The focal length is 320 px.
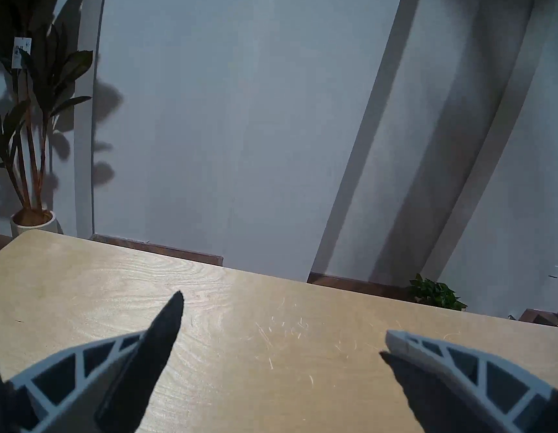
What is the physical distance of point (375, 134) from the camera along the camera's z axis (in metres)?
1.674

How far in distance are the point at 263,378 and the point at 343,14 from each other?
4.632 ft

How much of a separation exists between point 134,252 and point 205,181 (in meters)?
1.269

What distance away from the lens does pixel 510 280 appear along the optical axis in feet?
6.220

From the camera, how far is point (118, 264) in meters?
0.458

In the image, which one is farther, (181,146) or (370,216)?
(370,216)

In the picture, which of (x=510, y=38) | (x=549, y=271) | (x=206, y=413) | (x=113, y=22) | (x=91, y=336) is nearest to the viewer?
(x=206, y=413)

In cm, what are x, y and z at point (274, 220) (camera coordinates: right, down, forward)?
(-2.2, 1.8, 163.7)

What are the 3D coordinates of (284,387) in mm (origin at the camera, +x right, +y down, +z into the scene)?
(6, 191, 336)

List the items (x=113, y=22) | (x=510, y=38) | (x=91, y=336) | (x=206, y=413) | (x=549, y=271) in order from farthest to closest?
(x=549, y=271), (x=510, y=38), (x=113, y=22), (x=91, y=336), (x=206, y=413)

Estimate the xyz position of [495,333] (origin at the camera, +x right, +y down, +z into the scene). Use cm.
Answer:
(40.0, 21.1, 52.4)

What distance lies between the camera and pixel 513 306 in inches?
78.62

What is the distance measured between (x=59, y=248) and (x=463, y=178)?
1.975m

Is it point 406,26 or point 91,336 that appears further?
point 406,26

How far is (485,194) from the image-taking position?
1.637m

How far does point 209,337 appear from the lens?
37.6 centimetres

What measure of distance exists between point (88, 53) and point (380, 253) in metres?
1.843

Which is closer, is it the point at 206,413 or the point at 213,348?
the point at 206,413

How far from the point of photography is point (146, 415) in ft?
0.882

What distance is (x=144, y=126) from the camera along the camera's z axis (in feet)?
5.236

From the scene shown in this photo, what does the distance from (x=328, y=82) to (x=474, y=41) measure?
2.825ft

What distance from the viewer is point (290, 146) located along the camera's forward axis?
58.49 inches

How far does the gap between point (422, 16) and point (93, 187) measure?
1923 mm
